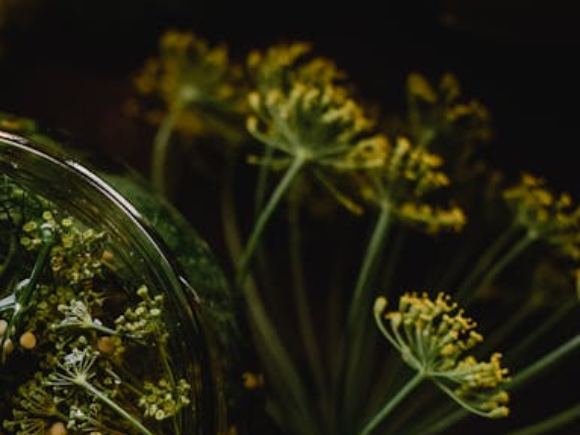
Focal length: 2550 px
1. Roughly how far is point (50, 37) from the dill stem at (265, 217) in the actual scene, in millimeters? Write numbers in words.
Seventy-four millimetres
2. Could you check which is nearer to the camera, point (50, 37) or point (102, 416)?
Point (102, 416)
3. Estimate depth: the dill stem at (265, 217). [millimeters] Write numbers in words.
Three hundred seventy-two millimetres
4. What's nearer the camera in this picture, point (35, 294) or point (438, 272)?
Point (35, 294)
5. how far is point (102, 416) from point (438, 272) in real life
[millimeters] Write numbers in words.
Eighty-six millimetres
